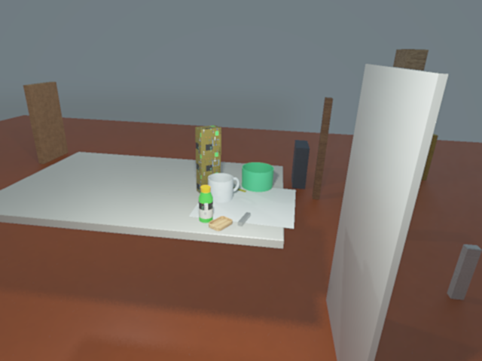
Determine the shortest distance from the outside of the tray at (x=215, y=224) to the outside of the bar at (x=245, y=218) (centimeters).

approximately 1.8cm

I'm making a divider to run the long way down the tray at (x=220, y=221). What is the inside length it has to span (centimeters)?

approximately 6.3cm

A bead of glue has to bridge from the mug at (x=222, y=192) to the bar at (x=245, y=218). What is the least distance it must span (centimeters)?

approximately 11.5cm

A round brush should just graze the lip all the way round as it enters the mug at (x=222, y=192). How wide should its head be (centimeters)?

approximately 8.6cm

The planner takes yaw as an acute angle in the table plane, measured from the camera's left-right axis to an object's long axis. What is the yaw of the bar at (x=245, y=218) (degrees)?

approximately 67 deg

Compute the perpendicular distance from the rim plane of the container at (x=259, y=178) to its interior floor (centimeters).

approximately 7.1cm

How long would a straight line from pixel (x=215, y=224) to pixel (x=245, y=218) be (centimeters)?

approximately 9.5cm

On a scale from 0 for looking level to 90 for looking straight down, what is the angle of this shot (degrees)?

approximately 22 deg

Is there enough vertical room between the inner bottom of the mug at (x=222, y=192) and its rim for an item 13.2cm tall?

no

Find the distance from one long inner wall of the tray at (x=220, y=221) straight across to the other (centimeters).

approximately 4.1cm

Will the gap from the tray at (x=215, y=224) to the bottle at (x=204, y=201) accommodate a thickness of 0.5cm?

yes

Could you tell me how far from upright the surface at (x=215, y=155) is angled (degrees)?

approximately 0 deg

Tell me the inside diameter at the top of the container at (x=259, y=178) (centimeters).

approximately 11.6cm

